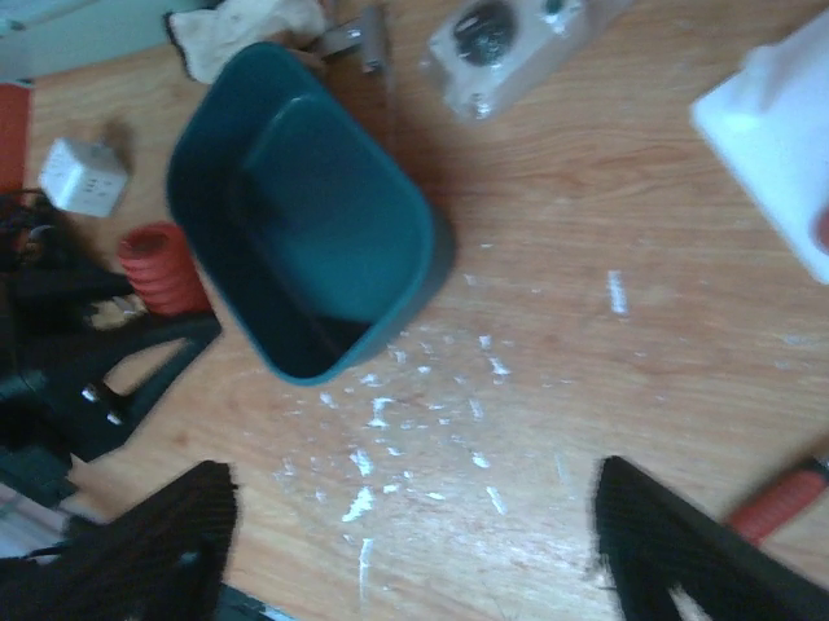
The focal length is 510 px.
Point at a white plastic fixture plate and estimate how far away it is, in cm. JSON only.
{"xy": [764, 119], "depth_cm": 26.0}
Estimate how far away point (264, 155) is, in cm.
44.5
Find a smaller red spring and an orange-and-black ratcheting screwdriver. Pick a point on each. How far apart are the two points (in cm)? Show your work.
Smaller red spring: pixel (153, 252), depth: about 21.8 cm
Orange-and-black ratcheting screwdriver: pixel (801, 485), depth: about 24.6 cm
Difference in the image plane: about 32.5 cm
Depth difference = 24.6 - 21.8 = 2.8 cm
Distance = sqrt(difference in the image plane^2 + depth difference^2) = sqrt(32.5^2 + 2.8^2) = 32.6 cm
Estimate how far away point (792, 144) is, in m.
0.255
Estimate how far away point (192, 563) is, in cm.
7.2
